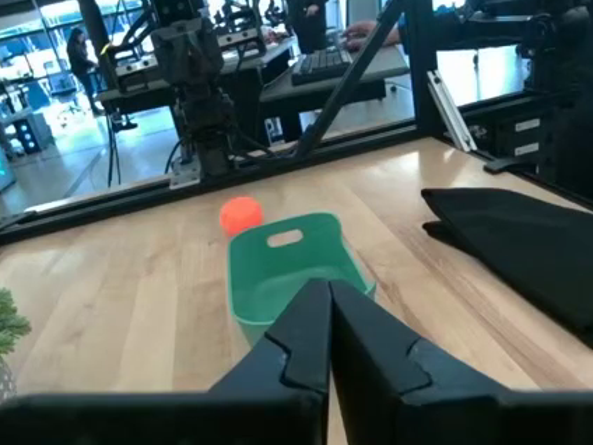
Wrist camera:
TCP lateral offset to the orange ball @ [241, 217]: Left 6.9 cm
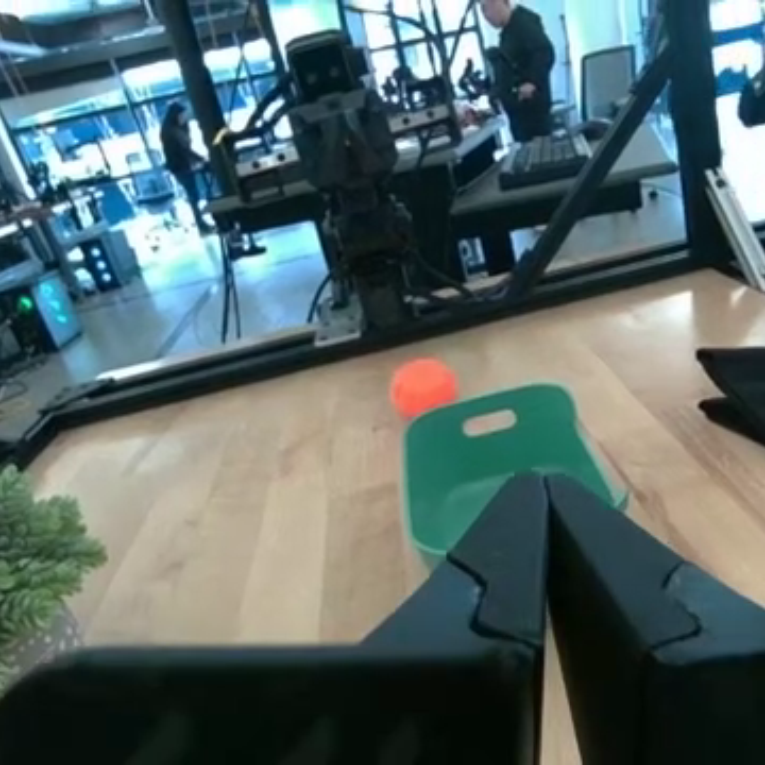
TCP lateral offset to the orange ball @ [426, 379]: Left 5.9 cm
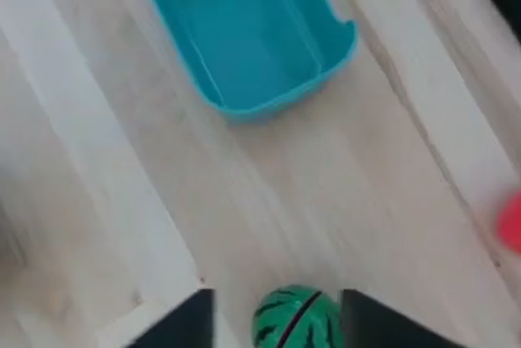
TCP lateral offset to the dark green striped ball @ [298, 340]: Right 2.2 cm
